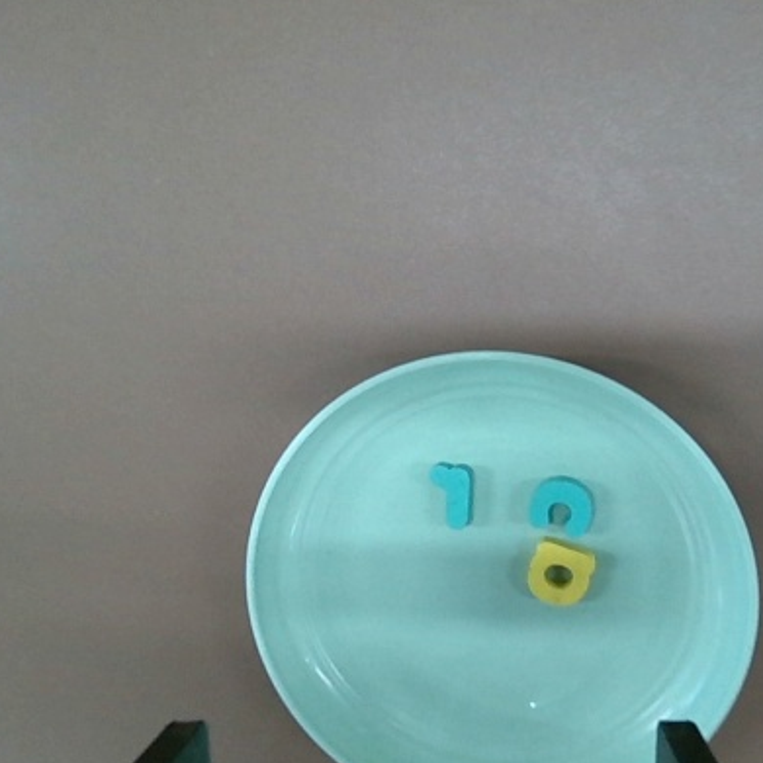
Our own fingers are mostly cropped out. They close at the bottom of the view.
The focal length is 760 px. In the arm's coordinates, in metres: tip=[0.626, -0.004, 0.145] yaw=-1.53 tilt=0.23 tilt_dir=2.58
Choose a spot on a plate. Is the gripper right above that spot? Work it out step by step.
Plate: pixel (419, 638)
Spot straight below the gripper: (502, 511)
Offset right in the image ≈ -0.035 m
Offset up in the image ≈ -0.057 m
Image right, in the arm's axes = (cos(yaw), sin(yaw)) = (cos(-1.53), sin(-1.53)) = (0.041, -0.999)
Image up, in the arm's axes = (-sin(yaw), cos(yaw)) = (0.999, 0.041)
Move = offset right × image right + offset up × image up = -0.035 × (0.041, -0.999) + (-0.057) × (0.999, 0.041) = (-0.058, 0.033) m
New position = tip + move = (0.626, -0.004) + (-0.058, 0.033) = (0.568, 0.029) m
Length of the move = √((-0.058)² + 0.033²) = 0.067 m
Lined up (within 0.02 m)? 0.067 ≥ 0.02, so no
